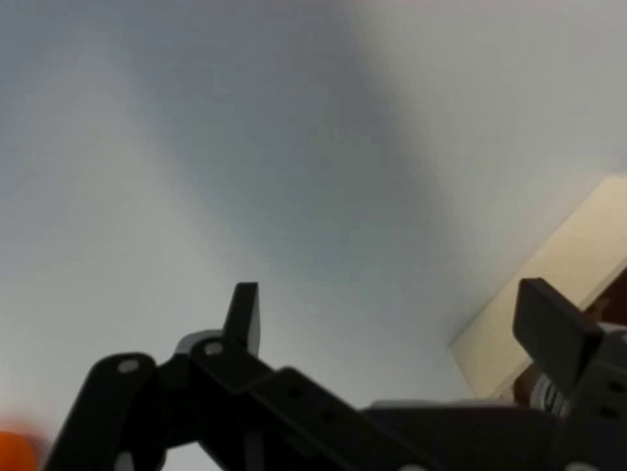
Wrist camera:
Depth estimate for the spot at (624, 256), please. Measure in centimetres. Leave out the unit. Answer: 21.5
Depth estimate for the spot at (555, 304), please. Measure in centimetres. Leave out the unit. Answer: 13.9
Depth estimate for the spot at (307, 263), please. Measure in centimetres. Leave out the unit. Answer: 28.3
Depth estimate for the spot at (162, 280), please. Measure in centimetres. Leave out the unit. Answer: 28.8
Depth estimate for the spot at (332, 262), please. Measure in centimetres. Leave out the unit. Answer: 28.2
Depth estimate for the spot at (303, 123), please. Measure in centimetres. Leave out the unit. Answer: 26.2
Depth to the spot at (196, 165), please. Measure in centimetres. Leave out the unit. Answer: 27.0
